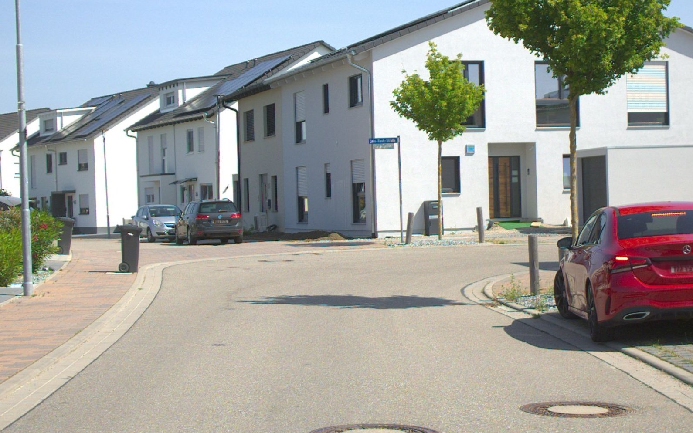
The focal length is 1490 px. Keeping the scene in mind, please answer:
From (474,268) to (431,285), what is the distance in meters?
4.84

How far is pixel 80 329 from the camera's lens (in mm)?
17008

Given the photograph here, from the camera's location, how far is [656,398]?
11.6m

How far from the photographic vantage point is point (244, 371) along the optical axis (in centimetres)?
1326

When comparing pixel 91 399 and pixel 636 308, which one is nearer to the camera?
pixel 91 399

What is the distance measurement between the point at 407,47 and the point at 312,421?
3824 centimetres

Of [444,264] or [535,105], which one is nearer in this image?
[444,264]

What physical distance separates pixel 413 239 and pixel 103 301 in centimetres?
1982

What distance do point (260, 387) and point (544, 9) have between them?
9.99 meters

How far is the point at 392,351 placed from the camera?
1506 centimetres

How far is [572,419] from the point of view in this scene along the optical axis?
35.1 ft

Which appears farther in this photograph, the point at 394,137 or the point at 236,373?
the point at 394,137

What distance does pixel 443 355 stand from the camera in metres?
14.7

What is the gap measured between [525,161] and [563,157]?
4.51 feet

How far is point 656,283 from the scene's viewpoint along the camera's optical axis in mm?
14813

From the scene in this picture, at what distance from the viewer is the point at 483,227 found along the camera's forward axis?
48.6 metres

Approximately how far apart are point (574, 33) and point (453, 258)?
538 inches

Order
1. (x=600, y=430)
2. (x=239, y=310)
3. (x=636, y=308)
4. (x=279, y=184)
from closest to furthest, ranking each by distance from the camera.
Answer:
(x=600, y=430)
(x=636, y=308)
(x=239, y=310)
(x=279, y=184)

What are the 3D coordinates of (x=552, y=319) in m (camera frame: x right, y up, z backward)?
(2.63, -1.30, -19.06)

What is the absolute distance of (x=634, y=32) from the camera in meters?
20.3

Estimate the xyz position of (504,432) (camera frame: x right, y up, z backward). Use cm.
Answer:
(106, -143, -993)

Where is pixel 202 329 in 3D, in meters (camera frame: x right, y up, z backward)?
(-1.68, -1.31, -17.38)

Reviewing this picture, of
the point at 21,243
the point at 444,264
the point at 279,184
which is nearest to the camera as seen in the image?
the point at 21,243
